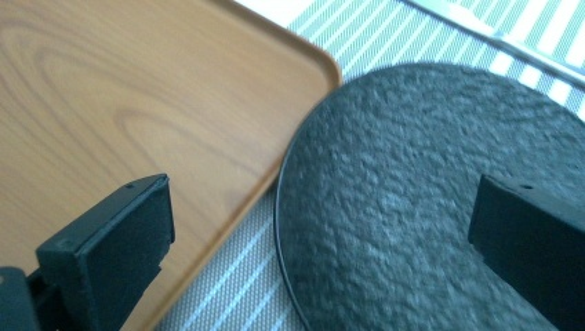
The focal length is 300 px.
Query: The surface at column 406, row 128 — depth, in centimeters? Tell me briefly.
Result: Looks like 19.3cm.
Query: The surface at column 330, row 196 — depth, in centimeters? Tell me briefly.
Result: Looks like 17.2cm.
Query: The surface at column 192, row 232 — depth, in centimeters? Tell me briefly.
Result: Looks like 17.5cm.
Query: The surface at column 380, row 39 — depth, in centimeters? Tell me briefly.
Result: Looks like 24.3cm.
Query: The surface at column 242, row 189 — depth, in centimeters? Tell me briefly.
Result: Looks like 18.6cm.
Query: The surface at column 140, row 210 — depth, in centimeters? Tell me briefly.
Result: Looks like 7.2cm.
